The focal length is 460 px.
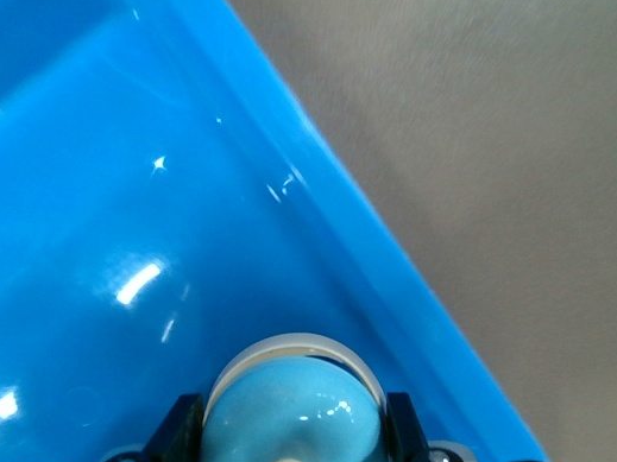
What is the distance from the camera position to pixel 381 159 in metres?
0.17

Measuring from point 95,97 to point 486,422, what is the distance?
18.0cm

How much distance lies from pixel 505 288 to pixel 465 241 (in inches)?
0.96

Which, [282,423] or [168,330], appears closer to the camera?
[282,423]

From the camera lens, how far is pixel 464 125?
17.1 cm

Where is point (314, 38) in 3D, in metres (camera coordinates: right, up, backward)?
(0.002, 0.071, -0.172)

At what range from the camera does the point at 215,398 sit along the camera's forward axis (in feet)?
0.48

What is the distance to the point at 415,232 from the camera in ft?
0.58

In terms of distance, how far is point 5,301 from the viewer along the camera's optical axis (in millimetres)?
182

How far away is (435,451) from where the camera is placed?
0.11 metres

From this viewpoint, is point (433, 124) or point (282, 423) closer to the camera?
point (282, 423)

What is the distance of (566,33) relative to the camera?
166mm

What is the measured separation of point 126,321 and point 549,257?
0.17 m

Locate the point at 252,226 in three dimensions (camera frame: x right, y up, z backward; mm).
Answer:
(-21, 2, -174)

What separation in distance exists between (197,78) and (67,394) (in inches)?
5.29

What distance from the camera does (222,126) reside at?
0.17 m
